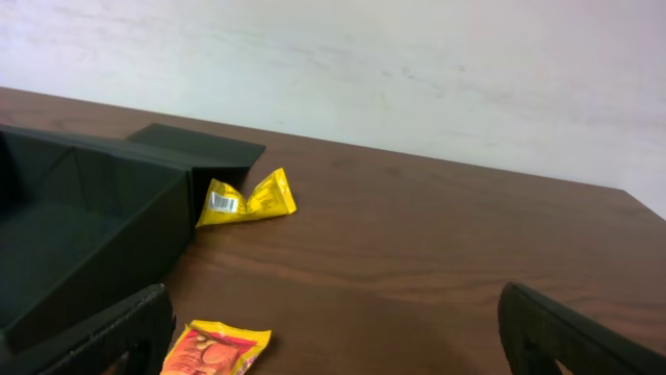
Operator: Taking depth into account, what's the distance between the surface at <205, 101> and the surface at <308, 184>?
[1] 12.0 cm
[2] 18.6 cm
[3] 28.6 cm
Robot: [3]
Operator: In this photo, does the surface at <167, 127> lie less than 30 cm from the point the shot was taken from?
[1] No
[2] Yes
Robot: [1]
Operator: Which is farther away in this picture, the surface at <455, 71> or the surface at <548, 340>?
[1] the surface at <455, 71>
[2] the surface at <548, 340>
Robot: [1]
